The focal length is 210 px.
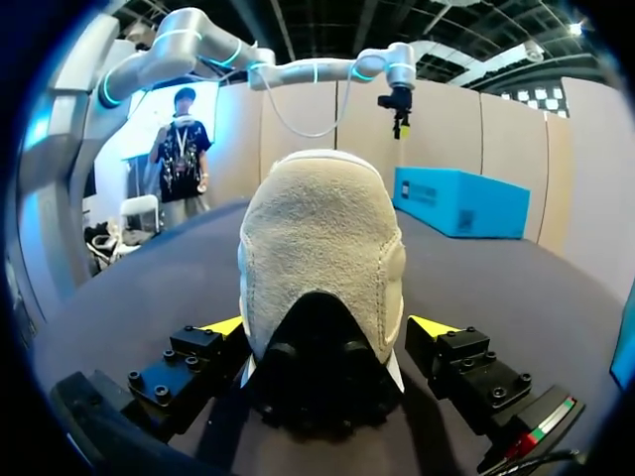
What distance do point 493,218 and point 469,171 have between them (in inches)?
64.65

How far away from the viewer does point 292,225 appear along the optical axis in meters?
0.07

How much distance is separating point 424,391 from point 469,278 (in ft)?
0.61

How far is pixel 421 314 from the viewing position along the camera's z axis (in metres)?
0.17

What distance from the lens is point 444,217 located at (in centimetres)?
40.3

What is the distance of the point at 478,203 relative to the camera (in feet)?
1.20

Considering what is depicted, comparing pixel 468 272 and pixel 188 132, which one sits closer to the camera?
pixel 468 272

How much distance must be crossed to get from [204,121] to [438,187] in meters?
1.98

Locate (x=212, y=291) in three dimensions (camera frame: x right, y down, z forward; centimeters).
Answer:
(-12.4, 4.9, 18.9)

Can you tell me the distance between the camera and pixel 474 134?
4.711 feet

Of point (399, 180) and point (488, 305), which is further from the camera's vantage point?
point (399, 180)

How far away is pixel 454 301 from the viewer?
0.18m

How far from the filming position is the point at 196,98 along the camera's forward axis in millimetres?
1263

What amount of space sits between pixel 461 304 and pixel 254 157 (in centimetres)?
208.1

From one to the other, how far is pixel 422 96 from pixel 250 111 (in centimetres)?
164.8

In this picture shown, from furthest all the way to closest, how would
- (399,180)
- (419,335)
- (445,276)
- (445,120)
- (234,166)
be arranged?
(234,166)
(445,120)
(399,180)
(445,276)
(419,335)

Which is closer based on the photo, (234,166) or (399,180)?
(399,180)

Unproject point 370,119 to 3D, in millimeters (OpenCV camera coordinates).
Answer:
(329, -1046, 1510)

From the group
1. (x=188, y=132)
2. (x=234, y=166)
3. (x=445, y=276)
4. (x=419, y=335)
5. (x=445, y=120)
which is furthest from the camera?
(x=234, y=166)

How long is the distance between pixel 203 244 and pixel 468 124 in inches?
86.57

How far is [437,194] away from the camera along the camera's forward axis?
1.409ft

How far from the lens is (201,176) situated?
1402mm

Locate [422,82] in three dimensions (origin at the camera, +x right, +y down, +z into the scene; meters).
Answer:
(0.866, -1.538, 1.408)
